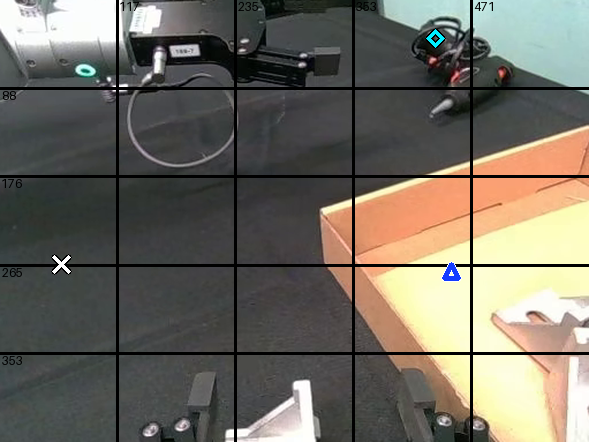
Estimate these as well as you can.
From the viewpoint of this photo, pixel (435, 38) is 18.9 inches away.
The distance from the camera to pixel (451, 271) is 10.6 inches.
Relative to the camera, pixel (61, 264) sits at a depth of 12.0 inches.
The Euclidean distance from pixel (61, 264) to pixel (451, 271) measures 10.1 inches.
